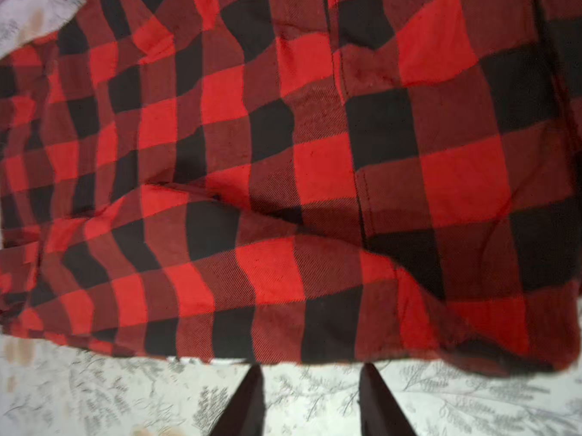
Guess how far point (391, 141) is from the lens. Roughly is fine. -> Around 18 cm.
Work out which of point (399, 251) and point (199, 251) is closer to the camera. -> Should be point (399, 251).
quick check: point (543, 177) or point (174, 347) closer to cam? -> It's point (543, 177).
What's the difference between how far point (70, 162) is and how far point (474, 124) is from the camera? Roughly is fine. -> Just about 18 cm.
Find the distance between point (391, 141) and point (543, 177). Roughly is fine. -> Roughly 8 cm.
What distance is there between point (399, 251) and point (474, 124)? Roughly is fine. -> Around 8 cm.
